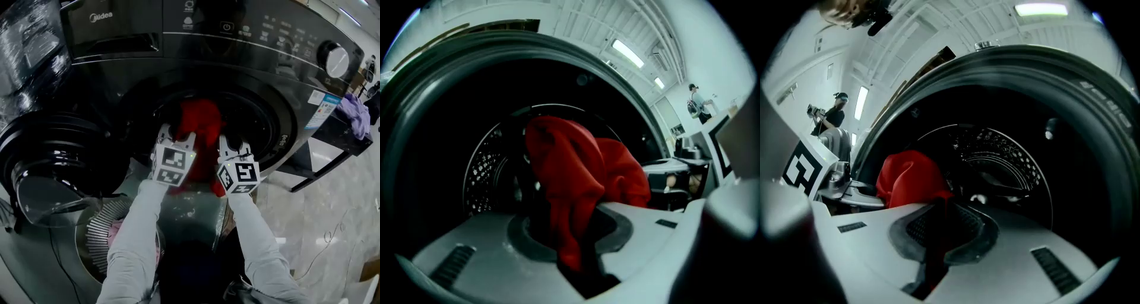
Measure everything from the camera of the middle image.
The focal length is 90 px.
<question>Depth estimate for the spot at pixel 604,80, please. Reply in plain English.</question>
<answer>I'd say 11.5 cm.</answer>
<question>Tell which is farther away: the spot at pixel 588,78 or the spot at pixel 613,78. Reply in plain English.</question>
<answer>I'd go with the spot at pixel 613,78.</answer>
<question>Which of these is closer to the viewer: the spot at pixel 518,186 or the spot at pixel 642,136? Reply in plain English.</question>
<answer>The spot at pixel 642,136, I think.</answer>
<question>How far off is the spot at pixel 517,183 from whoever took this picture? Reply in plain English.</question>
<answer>Roughly 36.6 cm from the viewpoint.</answer>
